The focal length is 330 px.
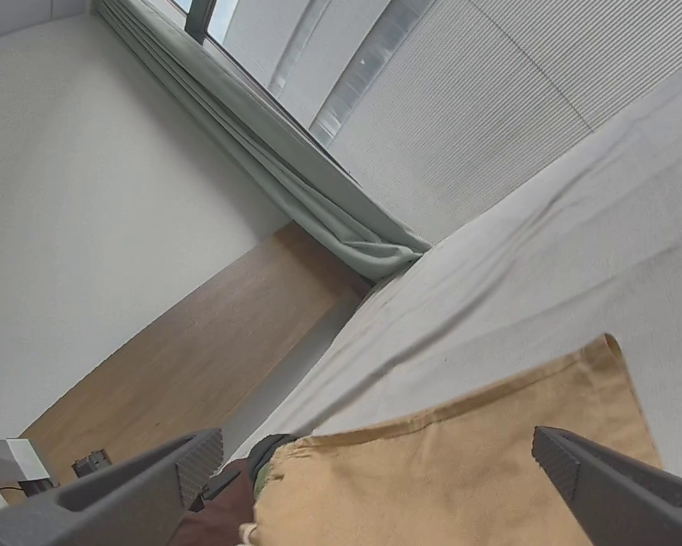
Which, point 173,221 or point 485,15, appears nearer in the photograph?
point 485,15

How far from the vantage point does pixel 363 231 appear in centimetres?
128.4

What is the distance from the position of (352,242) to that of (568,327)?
1047 millimetres

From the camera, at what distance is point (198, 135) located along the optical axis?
1465mm

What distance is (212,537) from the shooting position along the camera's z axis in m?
0.43

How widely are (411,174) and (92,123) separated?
4.717ft

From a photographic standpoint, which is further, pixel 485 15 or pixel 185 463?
pixel 485 15

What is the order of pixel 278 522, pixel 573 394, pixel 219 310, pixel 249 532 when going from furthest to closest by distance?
pixel 219 310, pixel 249 532, pixel 278 522, pixel 573 394

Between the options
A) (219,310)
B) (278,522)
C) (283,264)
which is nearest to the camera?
(278,522)

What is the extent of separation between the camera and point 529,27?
69.9 cm

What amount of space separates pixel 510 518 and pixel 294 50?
4.906ft

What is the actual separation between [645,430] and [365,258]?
1.15 meters

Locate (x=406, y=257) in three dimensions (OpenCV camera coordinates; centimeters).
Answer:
(24.2, -5.7, 121.8)

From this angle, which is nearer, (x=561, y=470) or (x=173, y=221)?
(x=561, y=470)

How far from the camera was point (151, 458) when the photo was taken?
2.71 inches

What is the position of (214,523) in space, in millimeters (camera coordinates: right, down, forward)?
(-217, 408, 453)

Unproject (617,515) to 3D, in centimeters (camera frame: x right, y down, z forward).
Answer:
(5.7, 5.2, 4.6)

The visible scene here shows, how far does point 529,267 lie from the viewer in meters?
0.43

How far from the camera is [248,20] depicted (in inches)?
48.79

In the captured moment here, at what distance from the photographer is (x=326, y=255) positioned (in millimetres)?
1443

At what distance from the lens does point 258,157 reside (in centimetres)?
132.2

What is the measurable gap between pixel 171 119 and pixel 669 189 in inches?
70.86

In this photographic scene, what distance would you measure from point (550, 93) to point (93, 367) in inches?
63.20
